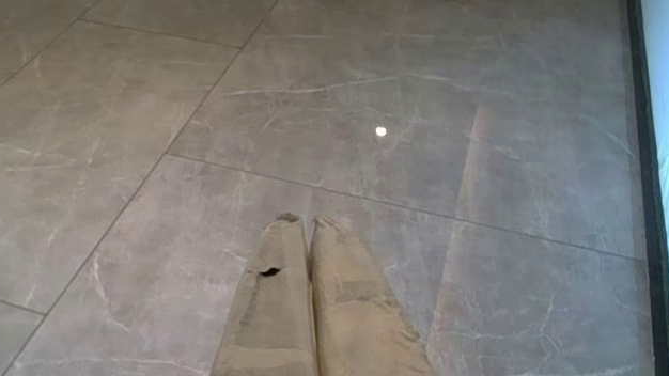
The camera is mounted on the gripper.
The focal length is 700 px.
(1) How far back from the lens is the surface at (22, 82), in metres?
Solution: Somewhere near 1.429 metres.
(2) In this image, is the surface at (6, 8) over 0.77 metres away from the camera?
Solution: yes
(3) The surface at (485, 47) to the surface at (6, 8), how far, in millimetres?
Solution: About 1157 millimetres.
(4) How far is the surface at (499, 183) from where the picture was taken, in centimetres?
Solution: Its depth is about 129.2 centimetres.
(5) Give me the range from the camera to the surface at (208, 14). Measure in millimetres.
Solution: Roughly 1733 millimetres.
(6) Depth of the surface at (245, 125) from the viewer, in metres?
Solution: The camera is 1.373 metres from the surface at (245, 125).
